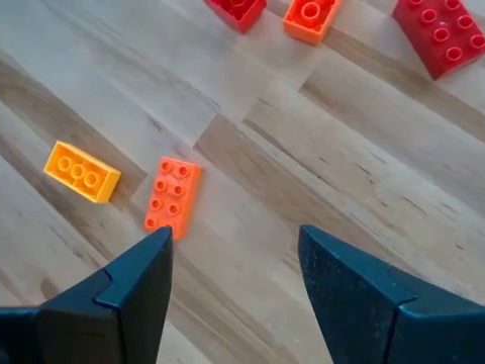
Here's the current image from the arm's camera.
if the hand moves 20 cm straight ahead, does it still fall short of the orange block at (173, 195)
No
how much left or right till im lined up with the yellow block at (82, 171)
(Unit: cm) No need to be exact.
12 cm left
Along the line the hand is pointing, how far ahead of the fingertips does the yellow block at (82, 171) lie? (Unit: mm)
Approx. 180 mm
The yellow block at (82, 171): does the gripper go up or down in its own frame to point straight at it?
Down
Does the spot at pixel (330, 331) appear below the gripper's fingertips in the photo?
Yes
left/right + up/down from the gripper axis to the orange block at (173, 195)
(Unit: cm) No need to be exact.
4 cm left, 5 cm down
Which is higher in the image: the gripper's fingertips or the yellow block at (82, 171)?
The yellow block at (82, 171)
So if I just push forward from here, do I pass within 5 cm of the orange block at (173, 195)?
No
